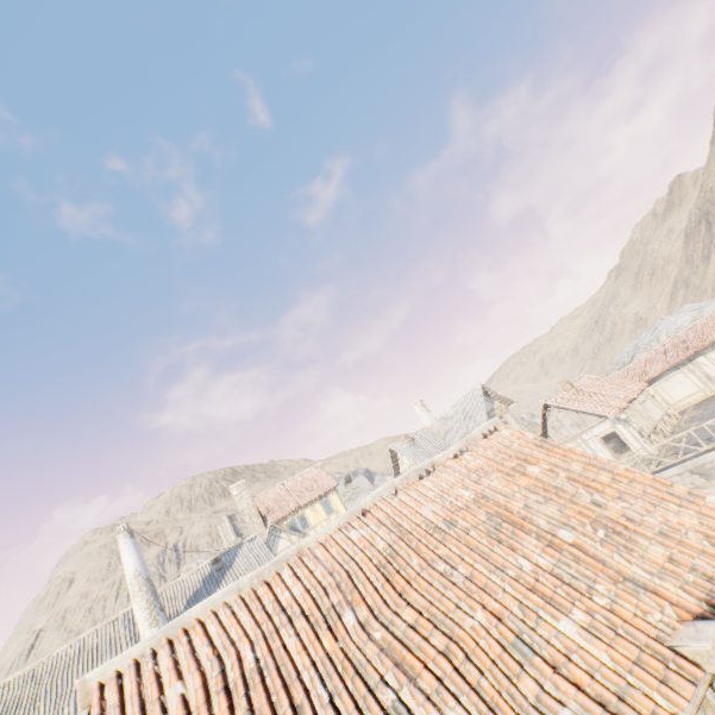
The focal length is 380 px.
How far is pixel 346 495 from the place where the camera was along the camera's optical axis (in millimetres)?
73400

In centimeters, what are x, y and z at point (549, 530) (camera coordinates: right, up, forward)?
(277, -250, 552)

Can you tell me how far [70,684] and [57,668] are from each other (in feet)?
5.64

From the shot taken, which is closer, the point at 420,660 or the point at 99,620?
the point at 420,660

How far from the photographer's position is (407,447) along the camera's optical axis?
33073mm

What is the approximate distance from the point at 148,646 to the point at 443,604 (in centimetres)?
373

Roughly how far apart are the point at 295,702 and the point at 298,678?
0.65 feet

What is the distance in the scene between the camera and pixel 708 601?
13.8 ft

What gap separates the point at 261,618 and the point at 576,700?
3.59 meters

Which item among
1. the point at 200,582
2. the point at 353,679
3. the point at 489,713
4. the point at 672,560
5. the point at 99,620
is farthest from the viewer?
the point at 99,620

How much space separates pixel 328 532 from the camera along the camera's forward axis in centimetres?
615

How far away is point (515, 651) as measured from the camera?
4091 millimetres

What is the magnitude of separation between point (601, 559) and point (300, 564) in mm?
4080

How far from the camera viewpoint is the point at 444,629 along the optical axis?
175 inches

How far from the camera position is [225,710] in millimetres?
3993

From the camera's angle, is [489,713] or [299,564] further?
[299,564]

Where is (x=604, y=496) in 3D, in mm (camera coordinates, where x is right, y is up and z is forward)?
(3792, -2137, 5847)

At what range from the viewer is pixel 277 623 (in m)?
4.87

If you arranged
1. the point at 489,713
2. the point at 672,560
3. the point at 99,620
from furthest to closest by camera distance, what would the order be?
the point at 99,620
the point at 672,560
the point at 489,713

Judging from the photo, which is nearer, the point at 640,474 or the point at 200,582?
the point at 640,474

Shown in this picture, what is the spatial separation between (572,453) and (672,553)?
92.5 inches

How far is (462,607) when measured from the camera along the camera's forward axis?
15.3 ft

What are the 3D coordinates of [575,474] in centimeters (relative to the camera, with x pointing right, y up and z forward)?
(372, -200, 652)
